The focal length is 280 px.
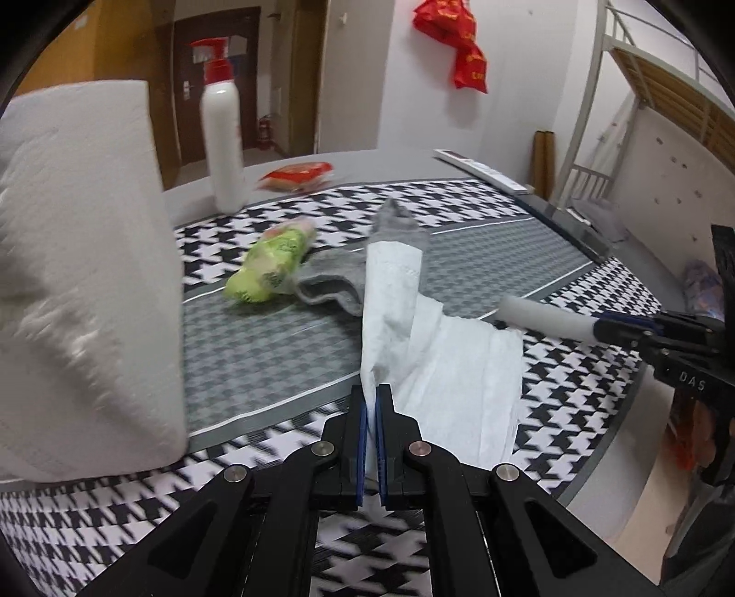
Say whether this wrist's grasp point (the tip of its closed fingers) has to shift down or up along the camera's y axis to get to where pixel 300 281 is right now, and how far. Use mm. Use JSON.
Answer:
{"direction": "up", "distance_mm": 58}

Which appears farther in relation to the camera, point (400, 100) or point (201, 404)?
point (400, 100)

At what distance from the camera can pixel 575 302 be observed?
22.1 cm

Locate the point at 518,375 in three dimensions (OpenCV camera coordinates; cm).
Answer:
(9.5, 3.6, 16.1)

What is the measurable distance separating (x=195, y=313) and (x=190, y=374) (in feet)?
0.17

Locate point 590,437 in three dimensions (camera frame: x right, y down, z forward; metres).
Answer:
(0.144, 0.077, 0.132)

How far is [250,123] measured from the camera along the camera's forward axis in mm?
2677

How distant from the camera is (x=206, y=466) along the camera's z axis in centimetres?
10.9

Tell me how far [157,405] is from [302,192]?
285mm

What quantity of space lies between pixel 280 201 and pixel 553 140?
2.38 meters

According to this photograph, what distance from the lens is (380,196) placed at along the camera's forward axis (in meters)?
0.31

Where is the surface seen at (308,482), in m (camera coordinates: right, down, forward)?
(-0.016, 0.043, 0.065)

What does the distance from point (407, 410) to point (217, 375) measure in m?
0.11

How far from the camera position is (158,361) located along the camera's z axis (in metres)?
0.11

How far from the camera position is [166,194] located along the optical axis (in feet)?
1.01

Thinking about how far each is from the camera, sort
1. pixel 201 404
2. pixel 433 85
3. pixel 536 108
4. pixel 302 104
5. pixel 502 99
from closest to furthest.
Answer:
pixel 201 404
pixel 433 85
pixel 502 99
pixel 536 108
pixel 302 104

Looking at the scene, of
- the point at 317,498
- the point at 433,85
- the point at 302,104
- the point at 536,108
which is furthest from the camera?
the point at 302,104

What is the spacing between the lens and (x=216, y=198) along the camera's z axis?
24.5 cm

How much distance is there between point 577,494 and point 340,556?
0.442 ft

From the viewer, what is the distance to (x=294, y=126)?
2.14 m

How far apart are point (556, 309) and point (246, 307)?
0.23m

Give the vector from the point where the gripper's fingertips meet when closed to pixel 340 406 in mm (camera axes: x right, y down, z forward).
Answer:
(-15, 10, 11)

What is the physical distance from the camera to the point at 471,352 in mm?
169

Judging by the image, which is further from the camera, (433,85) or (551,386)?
(433,85)

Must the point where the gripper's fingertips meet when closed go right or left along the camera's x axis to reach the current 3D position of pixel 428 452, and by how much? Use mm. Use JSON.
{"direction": "right", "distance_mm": 17}

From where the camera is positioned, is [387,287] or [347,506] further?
[387,287]

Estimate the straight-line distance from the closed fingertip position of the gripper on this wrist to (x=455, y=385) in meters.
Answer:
0.05
